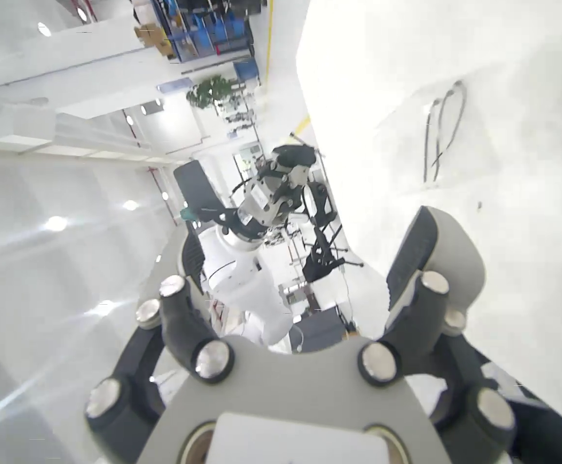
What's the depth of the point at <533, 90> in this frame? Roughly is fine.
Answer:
Looks like 5 inches.
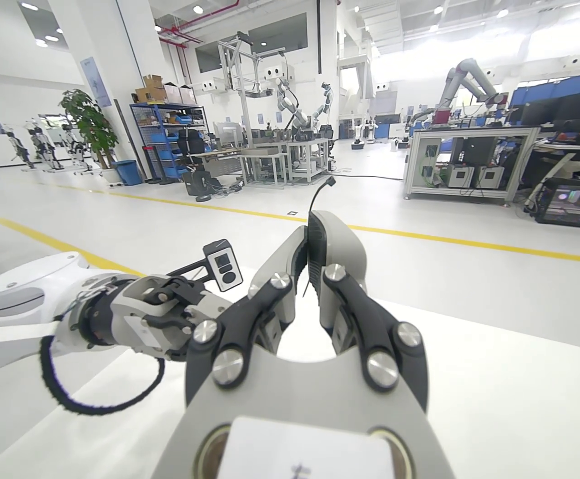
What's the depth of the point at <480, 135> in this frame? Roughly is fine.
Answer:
Looks like 84 inches.
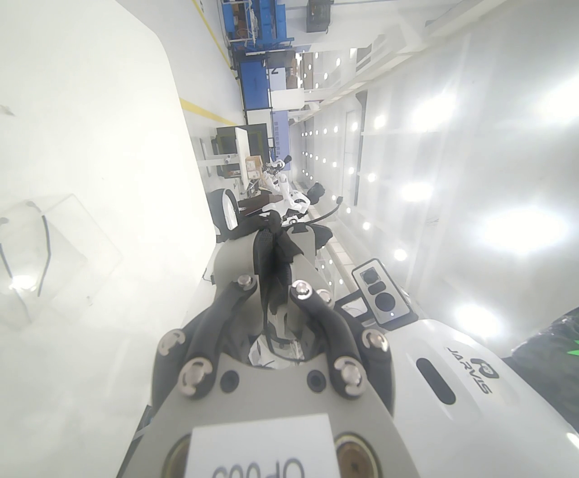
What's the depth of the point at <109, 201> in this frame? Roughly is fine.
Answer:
Looks like 12 inches.
